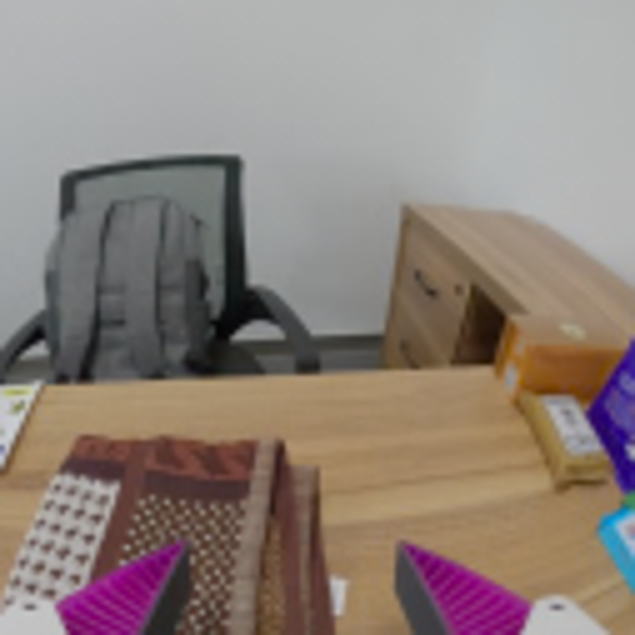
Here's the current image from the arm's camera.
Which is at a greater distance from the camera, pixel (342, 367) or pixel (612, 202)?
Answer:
pixel (342, 367)
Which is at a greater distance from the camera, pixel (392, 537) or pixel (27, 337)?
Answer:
pixel (27, 337)
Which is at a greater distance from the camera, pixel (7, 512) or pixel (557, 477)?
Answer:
pixel (557, 477)
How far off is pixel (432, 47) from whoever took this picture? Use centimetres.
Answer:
approximately 127.5 cm
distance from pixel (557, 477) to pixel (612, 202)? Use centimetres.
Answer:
approximately 93.7 cm
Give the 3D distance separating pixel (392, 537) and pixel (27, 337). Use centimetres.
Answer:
approximately 76.9 cm
